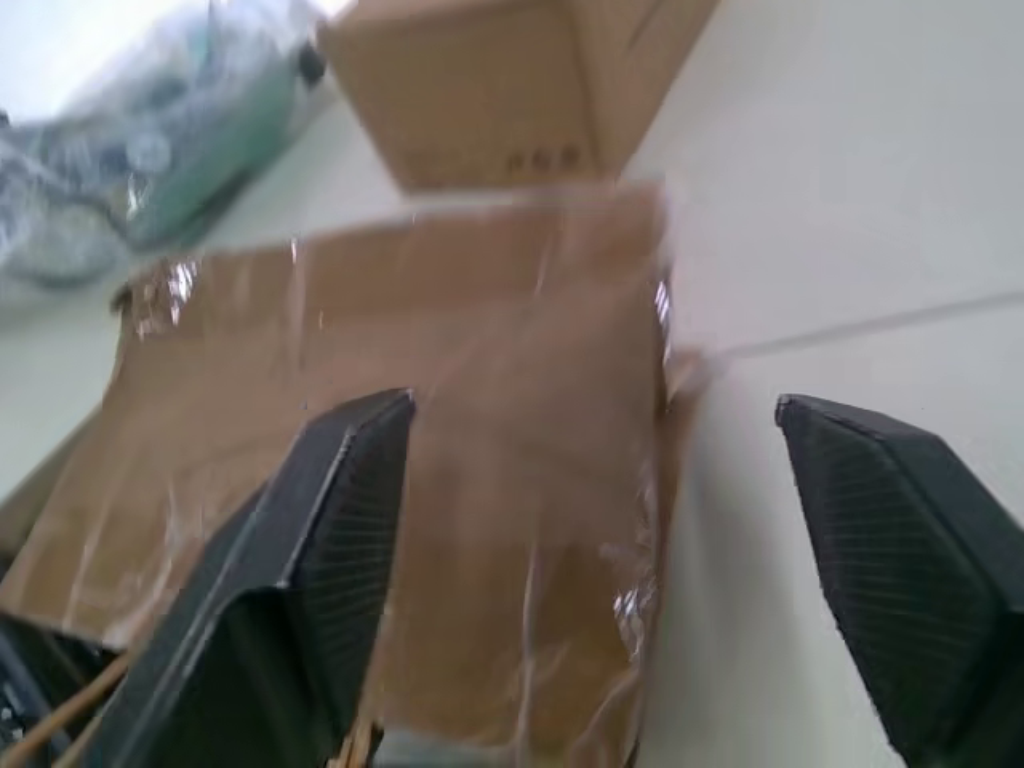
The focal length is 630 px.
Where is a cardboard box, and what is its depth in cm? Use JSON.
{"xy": [498, 72], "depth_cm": 24.5}
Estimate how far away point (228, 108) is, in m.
0.39
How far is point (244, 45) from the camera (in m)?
0.41
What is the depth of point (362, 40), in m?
0.26
